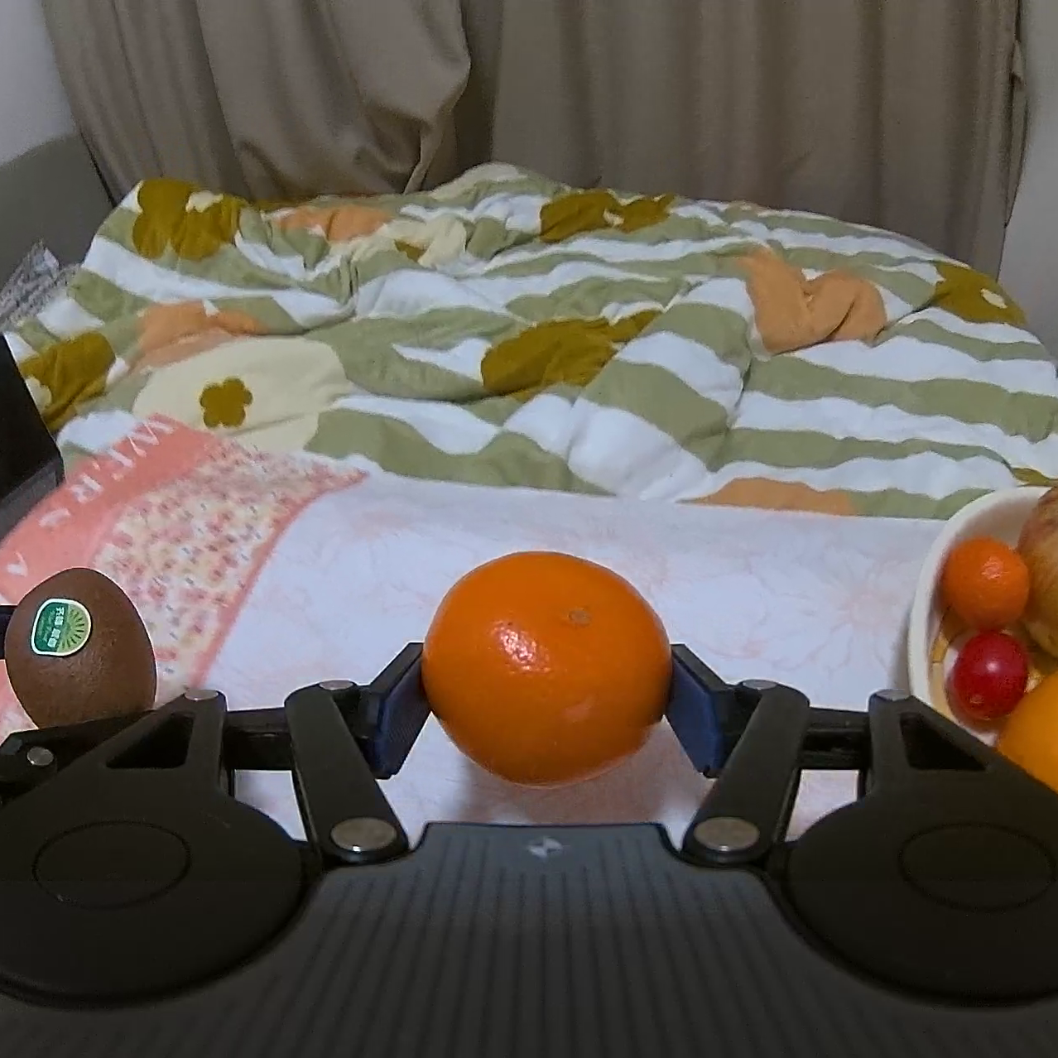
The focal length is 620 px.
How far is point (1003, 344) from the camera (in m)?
0.65
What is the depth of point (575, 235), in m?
0.93
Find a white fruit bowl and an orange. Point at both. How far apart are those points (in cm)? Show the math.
White fruit bowl: at (928, 580), depth: about 18.4 cm
Orange: at (547, 667), depth: about 11.2 cm
Offset across the image: about 13.3 cm
Depth offset = 18.4 - 11.2 = 7.2 cm
Total distance = sqrt(offset across the image^2 + depth offset^2) = sqrt(13.3^2 + 7.2^2) = 15.1 cm
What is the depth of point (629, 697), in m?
0.11
